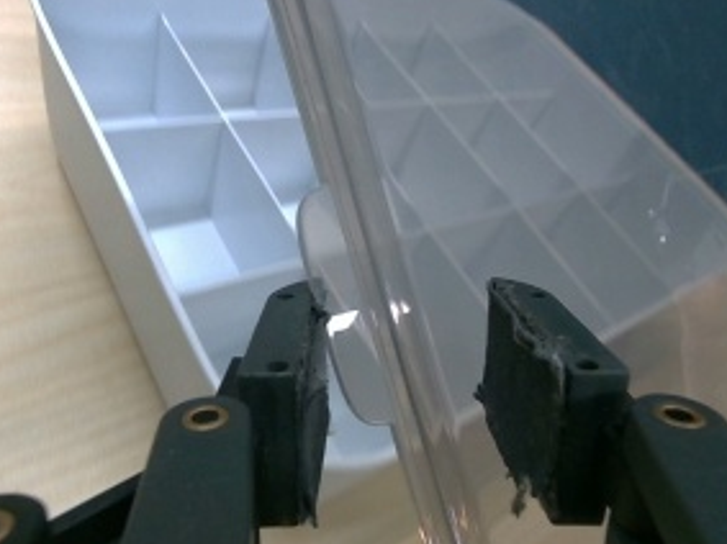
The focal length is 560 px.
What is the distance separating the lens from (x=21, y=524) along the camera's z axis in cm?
5.6

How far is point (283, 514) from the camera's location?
0.076m

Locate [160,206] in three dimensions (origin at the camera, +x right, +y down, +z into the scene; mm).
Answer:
(-92, -30, 252)

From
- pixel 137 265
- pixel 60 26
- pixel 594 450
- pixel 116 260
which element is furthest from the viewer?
pixel 60 26

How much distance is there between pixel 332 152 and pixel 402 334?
0.136 ft

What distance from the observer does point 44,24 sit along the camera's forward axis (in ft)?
0.648

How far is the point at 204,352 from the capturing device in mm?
143

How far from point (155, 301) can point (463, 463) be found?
11.0cm

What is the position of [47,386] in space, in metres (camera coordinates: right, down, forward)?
(-0.116, 0.042, 0.203)

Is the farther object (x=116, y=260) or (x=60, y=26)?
(x=60, y=26)

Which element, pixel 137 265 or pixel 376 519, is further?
pixel 376 519

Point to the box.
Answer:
(137, 170)

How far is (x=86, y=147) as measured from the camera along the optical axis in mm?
197

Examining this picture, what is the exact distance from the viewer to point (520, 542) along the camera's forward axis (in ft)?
0.346

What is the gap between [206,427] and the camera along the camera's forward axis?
0.223ft

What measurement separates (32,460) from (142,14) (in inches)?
7.68

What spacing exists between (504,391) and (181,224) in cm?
20.7

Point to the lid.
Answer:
(589, 142)

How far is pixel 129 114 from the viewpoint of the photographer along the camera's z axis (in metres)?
0.286
